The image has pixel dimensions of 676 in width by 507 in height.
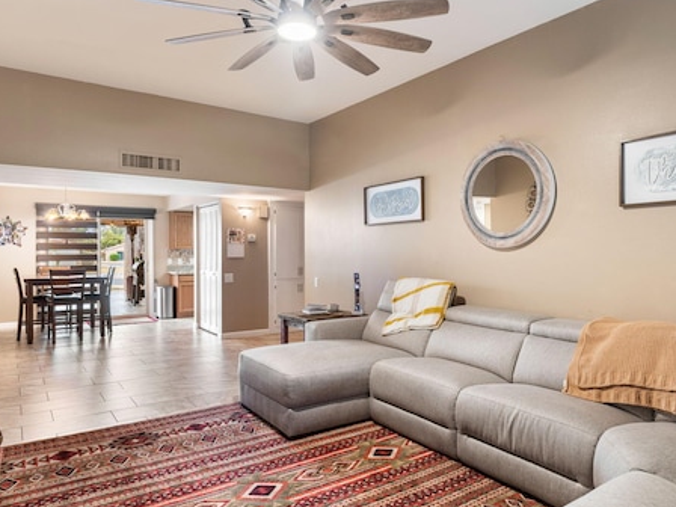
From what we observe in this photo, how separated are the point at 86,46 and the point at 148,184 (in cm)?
194

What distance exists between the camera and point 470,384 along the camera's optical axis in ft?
9.49

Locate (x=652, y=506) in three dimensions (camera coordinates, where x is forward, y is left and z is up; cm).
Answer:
(155, -103, -82)

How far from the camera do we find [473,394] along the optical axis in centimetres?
272

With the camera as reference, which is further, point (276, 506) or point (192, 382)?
point (192, 382)

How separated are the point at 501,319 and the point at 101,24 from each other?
3.45m

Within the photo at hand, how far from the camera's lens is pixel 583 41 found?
10.0 ft

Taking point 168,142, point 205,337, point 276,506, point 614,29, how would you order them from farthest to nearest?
point 205,337 > point 168,142 > point 614,29 > point 276,506

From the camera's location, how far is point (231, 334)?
7.16 m

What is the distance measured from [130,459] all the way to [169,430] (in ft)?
1.51

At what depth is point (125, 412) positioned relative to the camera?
3.90 m

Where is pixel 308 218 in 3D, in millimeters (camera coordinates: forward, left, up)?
(6106, 370, 460)

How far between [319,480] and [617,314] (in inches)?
80.9

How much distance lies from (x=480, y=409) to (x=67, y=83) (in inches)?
173

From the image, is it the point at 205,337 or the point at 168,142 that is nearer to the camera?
the point at 168,142

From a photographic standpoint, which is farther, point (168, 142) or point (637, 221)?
point (168, 142)

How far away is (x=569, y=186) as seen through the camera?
3.18 meters

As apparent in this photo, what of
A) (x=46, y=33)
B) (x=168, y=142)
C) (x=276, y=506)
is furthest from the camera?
(x=168, y=142)

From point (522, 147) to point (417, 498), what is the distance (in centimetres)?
245

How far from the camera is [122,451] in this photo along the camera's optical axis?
10.3 feet

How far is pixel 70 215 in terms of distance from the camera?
879 centimetres

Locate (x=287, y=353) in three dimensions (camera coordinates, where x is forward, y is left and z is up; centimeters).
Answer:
(365, 38, -76)

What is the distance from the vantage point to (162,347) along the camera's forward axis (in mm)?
6546
